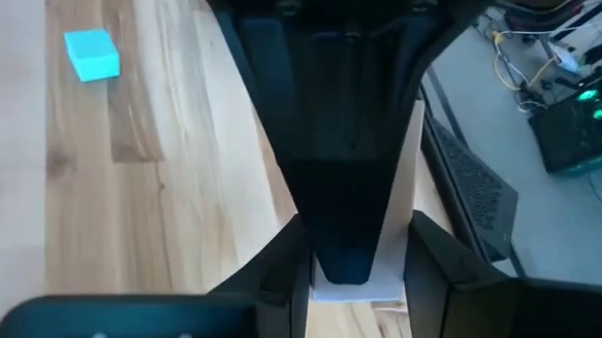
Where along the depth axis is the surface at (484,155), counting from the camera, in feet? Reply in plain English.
Estimated at 6.9ft.
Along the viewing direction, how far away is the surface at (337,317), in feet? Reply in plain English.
Roughly 1.0ft from the viewpoint.
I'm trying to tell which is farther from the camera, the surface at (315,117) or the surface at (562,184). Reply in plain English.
The farther one is the surface at (562,184).
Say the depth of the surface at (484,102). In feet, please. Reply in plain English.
Roughly 7.7ft.
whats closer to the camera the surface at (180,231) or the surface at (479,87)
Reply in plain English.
The surface at (180,231) is nearer the lens.
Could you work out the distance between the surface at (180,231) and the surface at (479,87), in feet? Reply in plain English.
Estimated: 8.7ft.
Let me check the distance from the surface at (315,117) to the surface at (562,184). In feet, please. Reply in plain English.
9.7ft
